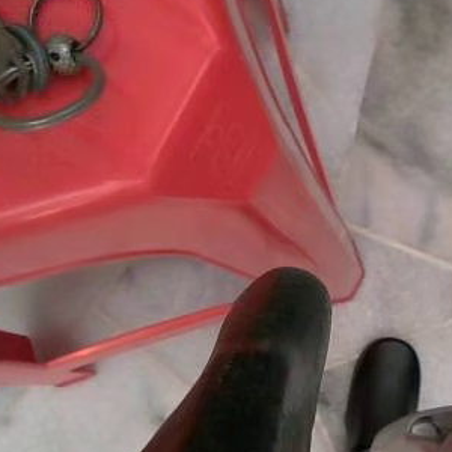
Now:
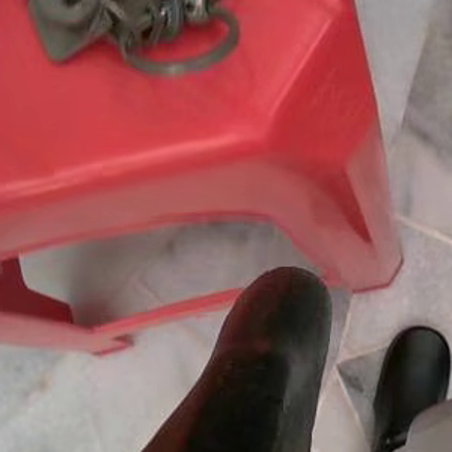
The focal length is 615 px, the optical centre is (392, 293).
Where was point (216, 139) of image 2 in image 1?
[94, 188]
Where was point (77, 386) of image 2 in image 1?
[42, 419]
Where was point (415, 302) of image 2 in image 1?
[379, 313]
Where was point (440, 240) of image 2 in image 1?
[401, 250]
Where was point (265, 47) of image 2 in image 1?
[140, 92]
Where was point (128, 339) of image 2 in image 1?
[91, 369]
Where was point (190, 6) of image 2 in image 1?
[55, 55]
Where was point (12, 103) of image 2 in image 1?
out of view
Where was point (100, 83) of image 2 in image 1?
out of view
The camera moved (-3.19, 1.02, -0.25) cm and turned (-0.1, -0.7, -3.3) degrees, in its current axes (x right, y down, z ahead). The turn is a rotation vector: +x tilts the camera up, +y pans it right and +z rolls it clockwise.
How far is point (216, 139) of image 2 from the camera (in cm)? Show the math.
Match in image 1: (94, 188)
Lens distortion: small
Corrected for the turn = (94, 188) rotated by (0.1, 0.7, 3.3) degrees = (110, 171)
Disparity in x = 110 − 216 = -106 px
Pixels from centre = 110 − 392 = -282 px
Depth = (focal length × move right − pixels from centre × move ahead) / disparity = (615 × (-3.19) − (-282) × (-0.25)) / (-106) = (-1961.85 − 70.5) / (-106) = -2032.35 / (-106) = 19.2 cm
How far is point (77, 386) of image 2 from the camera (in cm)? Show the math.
Match in image 1: (42, 419)
Lens distortion: small
Corrected for the turn = (42, 419) rotated by (0.1, 0.7, 3.3) degrees = (45, 397)
Disparity in x = 45 − 77 = -32 px
Pixels from centre = 45 − 392 = -347 px
Depth = (focal length × move right − pixels from centre × move ahead) / disparity = (615 × (-3.19) − (-347) × (-0.25)) / (-32) = (-1961.85 − 86.75) / (-32) = -2048.6 / (-32) = 64.0 cm
